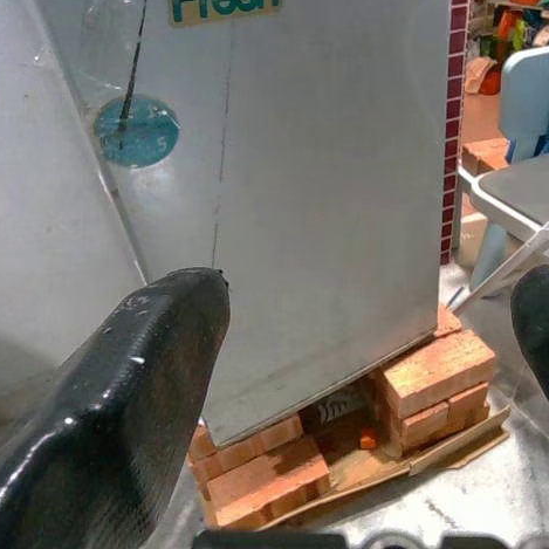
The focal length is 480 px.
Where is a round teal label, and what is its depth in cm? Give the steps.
Location: (136, 139)
Edges: (136, 95), (136, 166)
Size in the image = 166 − 95 = 71 px
Physical size ≈ 6.9 cm
Distance from the camera = focal length × physical size ÷ size in the image = 480 × 6.9 ÷ 71 = 46.6 cm
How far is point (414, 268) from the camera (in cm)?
80.2
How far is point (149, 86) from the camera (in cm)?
45.3
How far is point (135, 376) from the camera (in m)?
0.062
